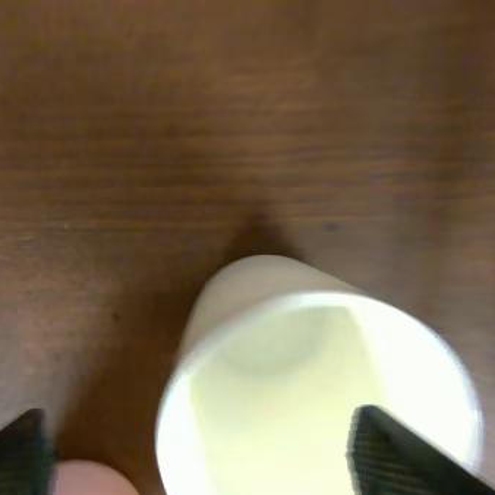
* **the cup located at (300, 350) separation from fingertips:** 4 inches
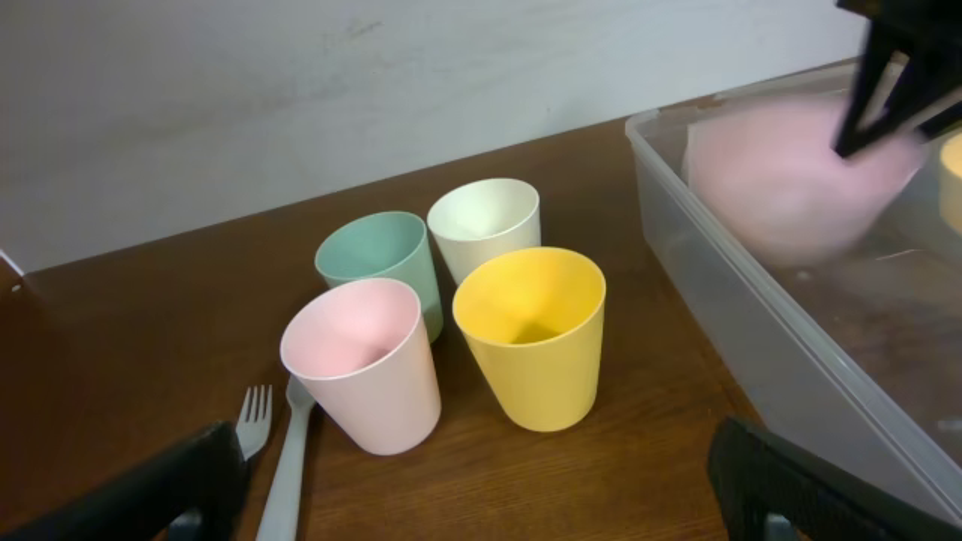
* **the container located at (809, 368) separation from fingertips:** 7 inches
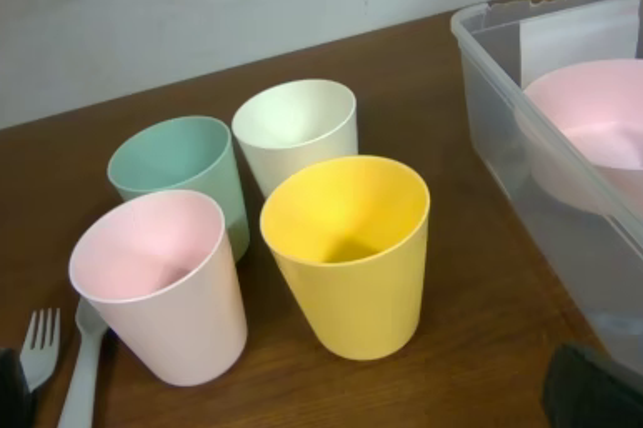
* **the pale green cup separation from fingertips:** 11 inches
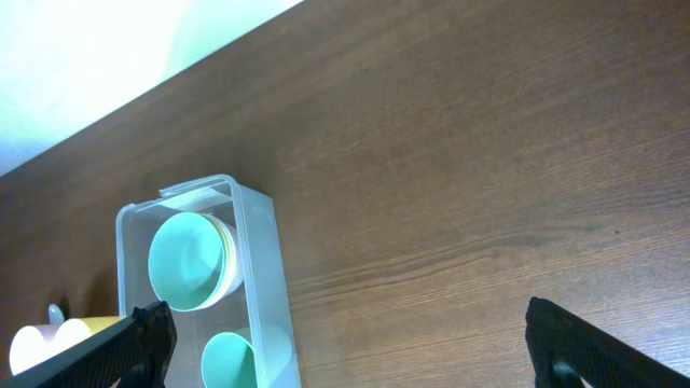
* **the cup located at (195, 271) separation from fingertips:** 17 inches
